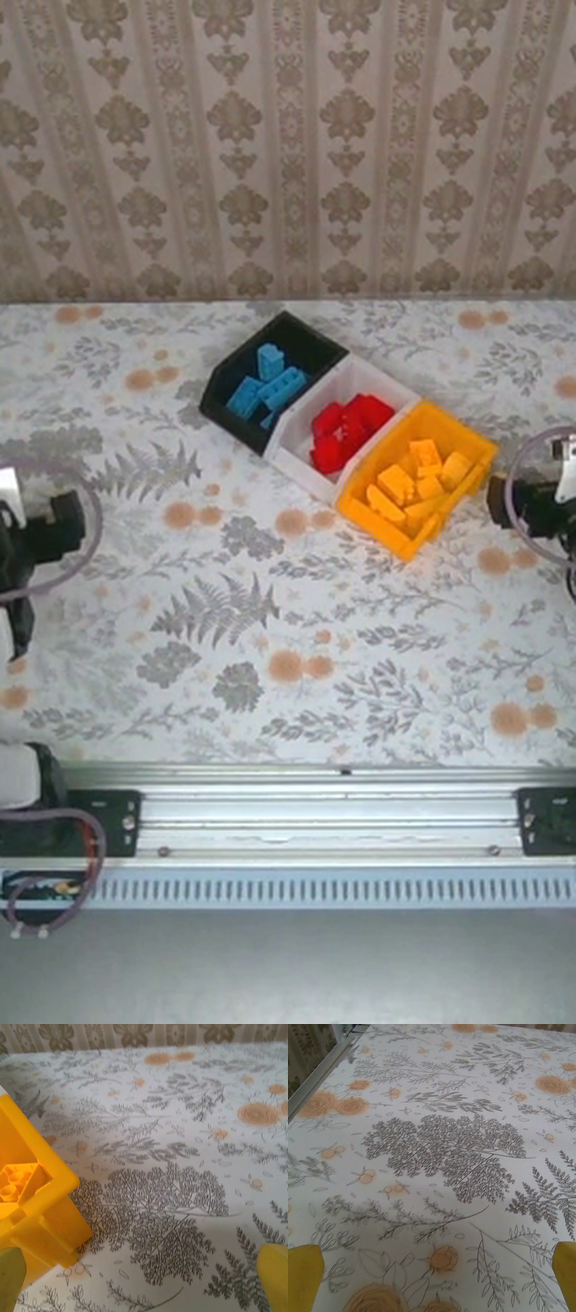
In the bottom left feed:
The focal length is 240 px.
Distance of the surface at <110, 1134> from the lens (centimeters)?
26.0 centimeters
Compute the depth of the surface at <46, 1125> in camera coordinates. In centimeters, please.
28.3 centimeters
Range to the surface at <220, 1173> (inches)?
8.3 inches
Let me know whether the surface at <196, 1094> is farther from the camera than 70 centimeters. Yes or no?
No
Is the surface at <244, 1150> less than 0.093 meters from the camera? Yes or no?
No
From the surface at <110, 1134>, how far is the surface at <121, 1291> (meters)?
0.159 meters
